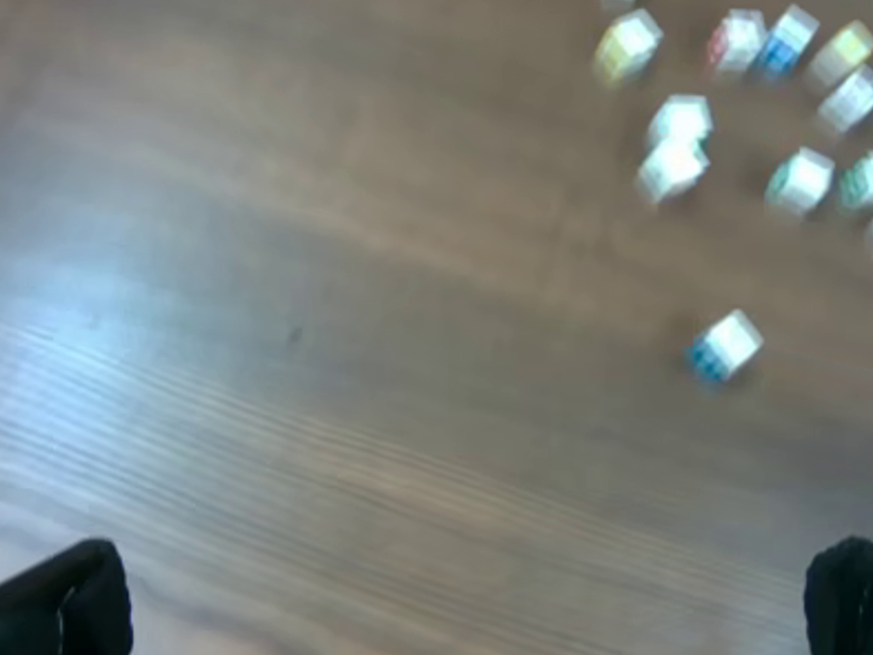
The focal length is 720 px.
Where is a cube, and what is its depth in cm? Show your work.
Position in the image: (798, 187)
Endpoints: (787, 210), (814, 154)
Size in the image = sqrt((814 - 787)^2 + (210 - 154)^2) = 62 px
Real size: about 4.6 cm
Distance from the camera = focal length * real size / size in the image = 720 * 4.6 / 62 = 53.4 cm
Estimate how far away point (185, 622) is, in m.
0.385
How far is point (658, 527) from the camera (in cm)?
45.8
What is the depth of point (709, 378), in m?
0.500
